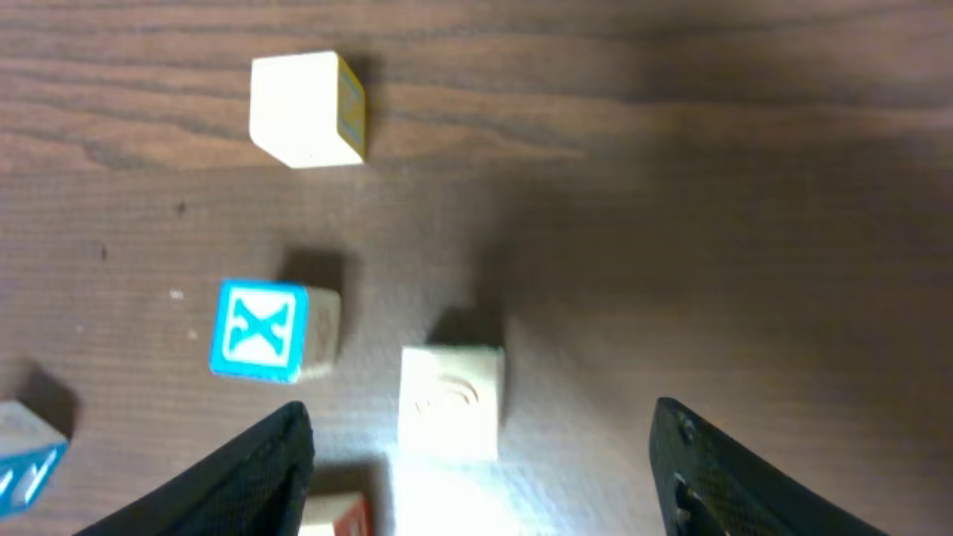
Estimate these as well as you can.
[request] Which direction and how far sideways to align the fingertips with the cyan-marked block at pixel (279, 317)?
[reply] 6.2 cm left
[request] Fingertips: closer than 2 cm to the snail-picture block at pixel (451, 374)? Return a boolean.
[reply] false
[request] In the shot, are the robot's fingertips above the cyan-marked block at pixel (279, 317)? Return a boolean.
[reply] false
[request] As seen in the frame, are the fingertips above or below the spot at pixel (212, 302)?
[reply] below
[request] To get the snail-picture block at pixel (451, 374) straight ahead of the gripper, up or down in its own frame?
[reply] down
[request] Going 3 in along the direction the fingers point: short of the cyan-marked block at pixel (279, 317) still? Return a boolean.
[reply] false
